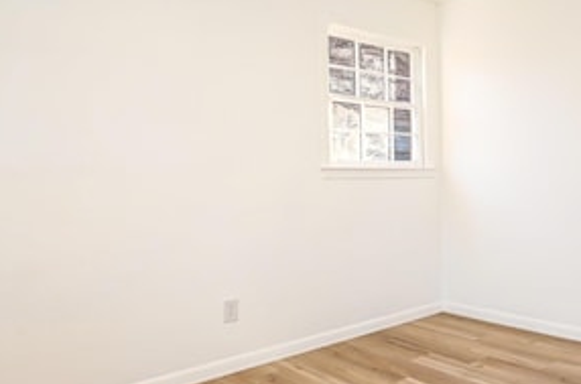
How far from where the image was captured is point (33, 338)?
2.65 metres

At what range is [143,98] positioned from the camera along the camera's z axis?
287cm

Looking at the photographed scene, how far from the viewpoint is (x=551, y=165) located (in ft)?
10.3

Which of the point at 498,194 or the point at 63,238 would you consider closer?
the point at 63,238

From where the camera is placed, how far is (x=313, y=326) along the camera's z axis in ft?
11.1

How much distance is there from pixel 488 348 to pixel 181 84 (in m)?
2.43

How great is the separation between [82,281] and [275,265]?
1.02 m

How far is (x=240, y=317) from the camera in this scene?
313 centimetres

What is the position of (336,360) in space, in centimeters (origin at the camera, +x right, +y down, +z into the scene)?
(32, 103, 310)

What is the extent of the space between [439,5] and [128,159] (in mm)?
2752

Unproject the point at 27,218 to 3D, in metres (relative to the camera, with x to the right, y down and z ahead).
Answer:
(-1.11, 0.11, 2.63)

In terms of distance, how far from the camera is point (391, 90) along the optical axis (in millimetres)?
3891

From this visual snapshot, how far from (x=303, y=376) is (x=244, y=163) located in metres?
1.28

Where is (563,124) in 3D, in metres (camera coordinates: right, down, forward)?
(1.87, -0.46, 3.04)

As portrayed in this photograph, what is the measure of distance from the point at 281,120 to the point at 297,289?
1089 millimetres

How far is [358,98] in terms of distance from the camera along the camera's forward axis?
12.2 ft

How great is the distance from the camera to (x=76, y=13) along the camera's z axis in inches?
107

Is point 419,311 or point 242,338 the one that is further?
point 419,311

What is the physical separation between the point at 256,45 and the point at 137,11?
26.2 inches

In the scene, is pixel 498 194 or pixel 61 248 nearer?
pixel 61 248

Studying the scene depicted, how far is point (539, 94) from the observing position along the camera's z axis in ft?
10.5
